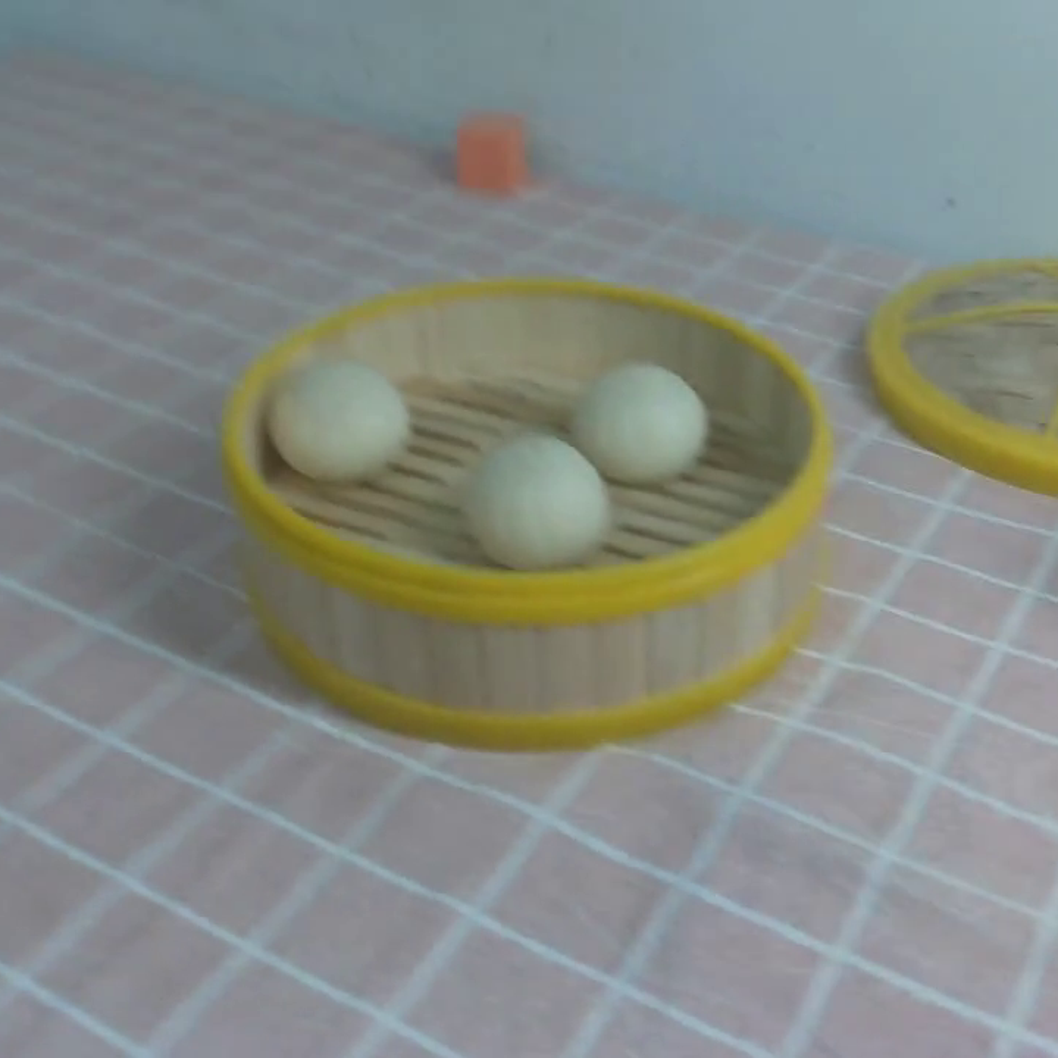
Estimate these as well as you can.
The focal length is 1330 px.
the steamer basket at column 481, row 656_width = 20 centimetres
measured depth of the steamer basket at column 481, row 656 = 43 centimetres
